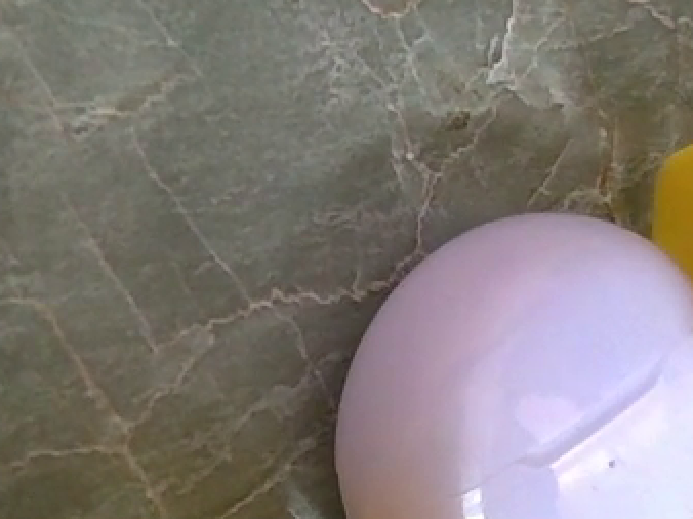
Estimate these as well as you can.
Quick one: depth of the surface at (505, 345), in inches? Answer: approx. 3.2 in
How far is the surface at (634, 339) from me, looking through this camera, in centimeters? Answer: approx. 8.7 cm
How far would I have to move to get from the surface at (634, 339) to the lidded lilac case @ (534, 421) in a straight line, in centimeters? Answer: approx. 1.5 cm
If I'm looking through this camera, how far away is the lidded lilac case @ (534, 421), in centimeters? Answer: approx. 8.2 cm
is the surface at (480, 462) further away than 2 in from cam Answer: yes
